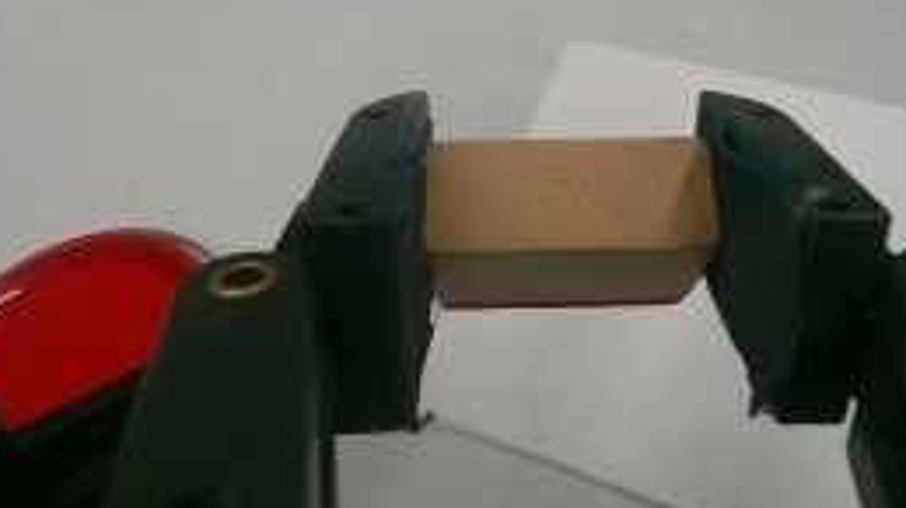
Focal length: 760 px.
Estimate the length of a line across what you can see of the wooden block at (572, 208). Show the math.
Physical size ~ 2.1 cm
Endpoints: (571, 143), (574, 304)
Size in pixels = sqrt((574 - 571)**2 + (304 - 143)**2) = 161 px
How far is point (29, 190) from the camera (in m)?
0.209
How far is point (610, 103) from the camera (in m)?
0.197
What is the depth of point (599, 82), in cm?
20.0
